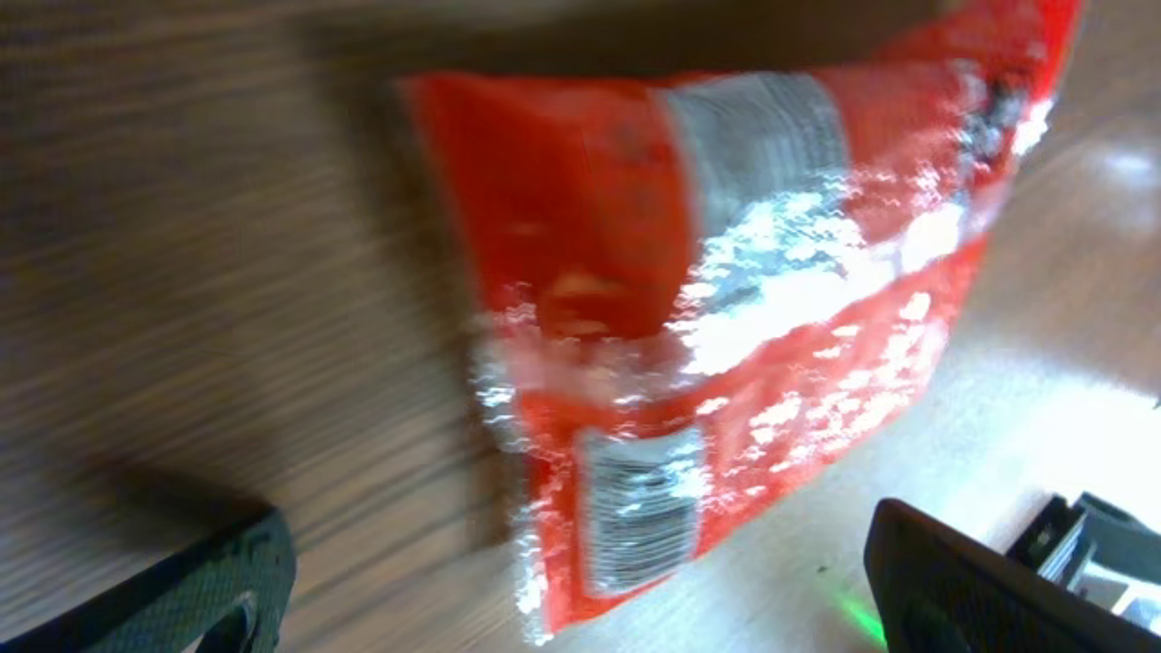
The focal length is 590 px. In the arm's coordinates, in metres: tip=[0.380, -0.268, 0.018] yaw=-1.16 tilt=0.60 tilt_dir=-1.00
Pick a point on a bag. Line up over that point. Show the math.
Bag: at (722, 224)
Spot straight below the gripper: (496, 451)
Offset right in the picture ≈ 0.023 m
Offset up in the picture ≈ 0.049 m
Picture right, in the arm's axes = (cos(yaw), sin(yaw)) = (cos(-1.16), sin(-1.16)) = (0.399, -0.917)
Picture up, in the arm's axes = (-sin(yaw), cos(yaw)) = (0.917, 0.399)
Move = offset right × picture right + offset up × picture up = 0.023 × (0.399, -0.917) + 0.049 × (0.917, 0.399) = (0.054, -0.002) m
Goal = tip + move = (0.380, -0.268) + (0.054, -0.002) = (0.434, -0.270) m
Length of the move = √(0.054² + (-0.002)²) = 0.054 m
Lined up before the move (within 0.02 m)? 0.054 ≥ 0.02, so no
